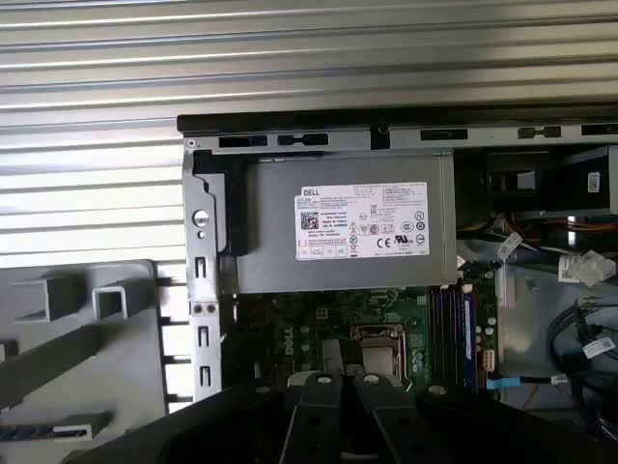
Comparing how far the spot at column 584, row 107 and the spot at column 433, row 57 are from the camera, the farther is the spot at column 433, row 57.
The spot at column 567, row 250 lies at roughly 34.6 cm from the camera.
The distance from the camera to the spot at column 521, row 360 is 38.5 cm.
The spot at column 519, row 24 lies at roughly 36.7 cm from the camera.
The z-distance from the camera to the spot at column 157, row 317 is 37.8 cm.
